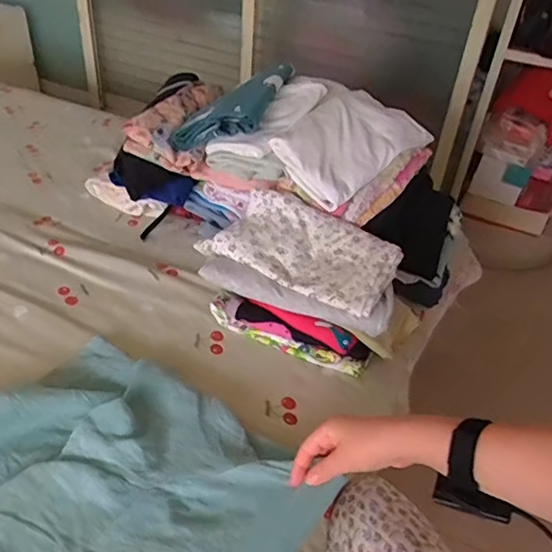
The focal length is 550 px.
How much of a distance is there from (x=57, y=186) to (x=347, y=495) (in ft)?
2.751

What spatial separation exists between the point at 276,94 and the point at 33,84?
1.609 metres

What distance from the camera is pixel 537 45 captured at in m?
1.657

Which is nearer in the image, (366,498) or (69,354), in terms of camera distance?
(366,498)

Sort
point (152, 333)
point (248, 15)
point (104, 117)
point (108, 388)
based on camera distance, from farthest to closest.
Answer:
point (248, 15) → point (104, 117) → point (152, 333) → point (108, 388)

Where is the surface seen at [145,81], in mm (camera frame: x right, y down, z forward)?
(-514, -767, 2196)

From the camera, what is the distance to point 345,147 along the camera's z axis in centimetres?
90.6

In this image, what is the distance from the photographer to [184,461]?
0.613 m

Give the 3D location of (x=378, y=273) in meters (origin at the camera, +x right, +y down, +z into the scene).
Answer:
(0.145, -0.003, 0.779)

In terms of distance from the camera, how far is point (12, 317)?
0.808 m

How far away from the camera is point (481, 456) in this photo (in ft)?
1.545

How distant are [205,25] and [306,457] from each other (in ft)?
5.671

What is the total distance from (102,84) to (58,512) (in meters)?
2.026

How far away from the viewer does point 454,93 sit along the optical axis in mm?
1632

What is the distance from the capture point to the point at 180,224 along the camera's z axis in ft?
3.404

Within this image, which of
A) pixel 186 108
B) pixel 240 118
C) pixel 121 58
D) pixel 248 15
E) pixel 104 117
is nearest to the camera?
pixel 240 118

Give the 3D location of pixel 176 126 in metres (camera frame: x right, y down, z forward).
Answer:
(-0.173, -0.261, 0.972)

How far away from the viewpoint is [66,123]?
4.425ft

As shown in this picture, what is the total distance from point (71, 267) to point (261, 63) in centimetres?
124.4

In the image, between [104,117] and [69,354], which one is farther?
[104,117]

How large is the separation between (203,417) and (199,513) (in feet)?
0.409

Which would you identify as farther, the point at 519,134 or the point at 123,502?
the point at 519,134

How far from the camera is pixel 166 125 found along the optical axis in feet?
3.175
